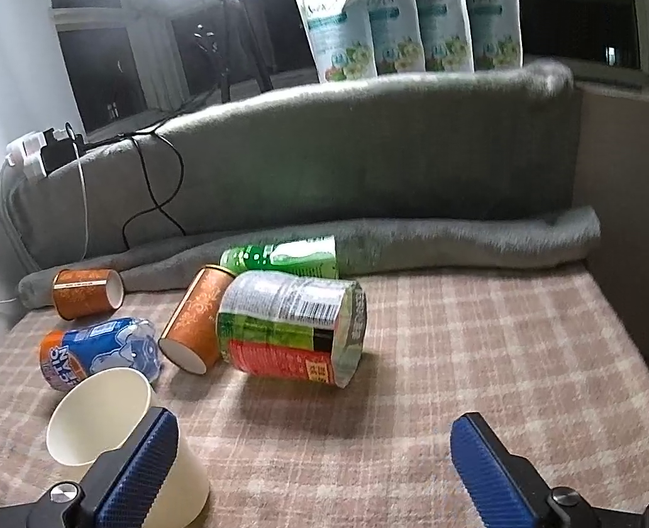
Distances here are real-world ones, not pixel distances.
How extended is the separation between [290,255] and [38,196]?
0.442 m

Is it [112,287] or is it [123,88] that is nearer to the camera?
[112,287]

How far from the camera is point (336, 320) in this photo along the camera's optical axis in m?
0.250

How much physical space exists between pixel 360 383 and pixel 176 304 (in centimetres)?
26.2

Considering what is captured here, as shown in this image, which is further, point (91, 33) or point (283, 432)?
point (91, 33)

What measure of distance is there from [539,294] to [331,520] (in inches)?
11.02

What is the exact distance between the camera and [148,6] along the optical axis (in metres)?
0.938

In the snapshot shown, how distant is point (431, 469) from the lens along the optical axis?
211mm

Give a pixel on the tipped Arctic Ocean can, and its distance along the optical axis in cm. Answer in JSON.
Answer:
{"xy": [97, 353], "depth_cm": 29.5}

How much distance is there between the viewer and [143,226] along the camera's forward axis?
0.487 metres

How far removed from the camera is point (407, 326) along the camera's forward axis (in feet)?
1.108

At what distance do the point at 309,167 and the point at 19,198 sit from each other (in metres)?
0.485

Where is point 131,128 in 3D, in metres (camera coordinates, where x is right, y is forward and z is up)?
(-0.541, 0.964, 0.403)

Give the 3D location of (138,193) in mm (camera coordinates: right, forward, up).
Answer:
(-240, 461, 97)

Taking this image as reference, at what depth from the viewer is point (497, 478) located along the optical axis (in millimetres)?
77

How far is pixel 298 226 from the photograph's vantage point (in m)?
0.436

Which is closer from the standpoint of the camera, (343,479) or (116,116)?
(343,479)

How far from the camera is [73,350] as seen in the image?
0.989ft

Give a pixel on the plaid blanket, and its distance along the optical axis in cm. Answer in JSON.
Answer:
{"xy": [403, 416], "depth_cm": 25.5}
